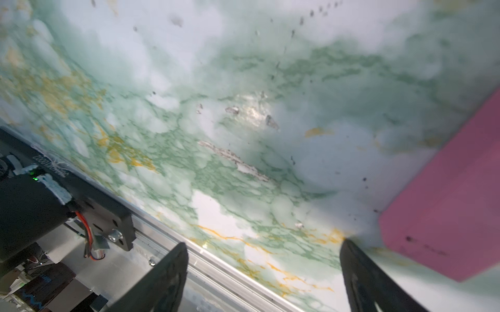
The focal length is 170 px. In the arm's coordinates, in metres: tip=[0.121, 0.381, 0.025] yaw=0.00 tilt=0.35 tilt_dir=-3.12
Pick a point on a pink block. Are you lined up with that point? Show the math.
Pink block: pixel (440, 222)
Where the gripper would land: (270, 225)
Gap right in the picture ≈ 0.064 m
Gap up in the picture ≈ 0.042 m
Picture right, in the arm's axes = (cos(yaw), sin(yaw)) = (cos(0.00), sin(0.00)) = (1.000, 0.000)
Picture up, in the arm's axes = (-sin(yaw), cos(yaw)) = (0.000, 1.000)
Move = gap right × picture right + gap up × picture up = 0.064 × (1.000, 0.000) + 0.042 × (0.000, 1.000) = (0.064, 0.042) m
New position = tip + move = (0.121, 0.381) + (0.064, 0.042) = (0.185, 0.423) m
Length of the move = √(0.064² + 0.042²) = 0.077 m
Lined up (within 0.02 m)? 0.077 ≥ 0.02, so no
